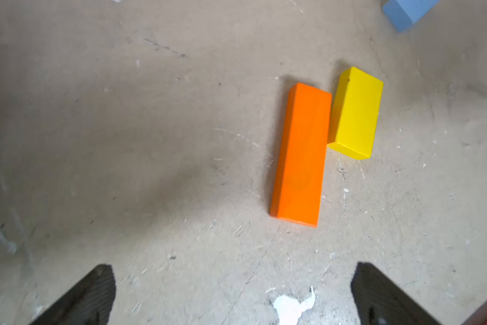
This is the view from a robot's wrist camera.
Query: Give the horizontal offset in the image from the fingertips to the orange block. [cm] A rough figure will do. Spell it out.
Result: four centimetres to the right
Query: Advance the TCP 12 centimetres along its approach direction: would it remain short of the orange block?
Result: no
